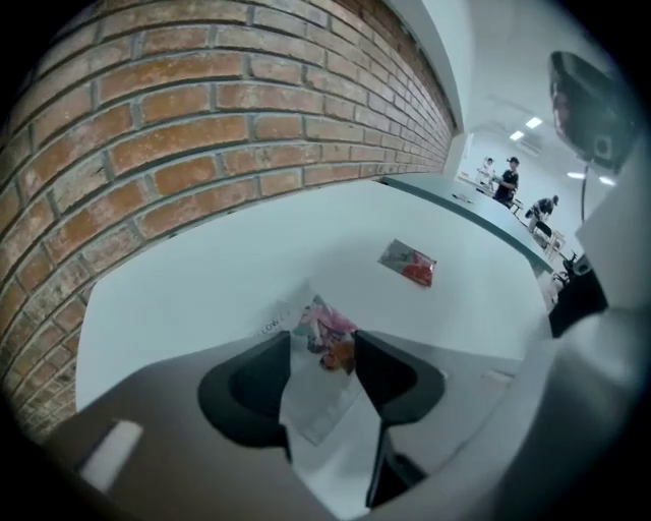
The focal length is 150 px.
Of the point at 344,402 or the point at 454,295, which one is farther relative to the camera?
the point at 454,295

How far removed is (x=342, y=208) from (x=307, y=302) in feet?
0.753

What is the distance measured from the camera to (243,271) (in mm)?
161

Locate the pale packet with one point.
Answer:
[326,331]

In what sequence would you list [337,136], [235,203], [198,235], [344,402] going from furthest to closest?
[337,136]
[235,203]
[198,235]
[344,402]

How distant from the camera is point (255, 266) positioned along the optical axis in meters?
0.168

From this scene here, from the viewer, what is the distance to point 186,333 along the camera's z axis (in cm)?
9.8

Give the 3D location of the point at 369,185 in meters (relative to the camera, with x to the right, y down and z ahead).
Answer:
(0.155, -0.247, 0.454)

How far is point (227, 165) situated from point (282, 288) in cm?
24.2

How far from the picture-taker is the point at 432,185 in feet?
1.984

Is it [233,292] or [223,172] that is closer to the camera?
[233,292]

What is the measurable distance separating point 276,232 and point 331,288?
127 millimetres

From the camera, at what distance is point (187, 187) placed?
18.8cm

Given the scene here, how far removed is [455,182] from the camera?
89.1cm

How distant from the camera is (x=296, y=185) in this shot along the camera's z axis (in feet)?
1.122

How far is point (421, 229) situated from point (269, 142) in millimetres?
341

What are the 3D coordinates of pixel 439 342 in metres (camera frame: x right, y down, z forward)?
(0.108, 0.074, 0.110)

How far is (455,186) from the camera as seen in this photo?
732 mm
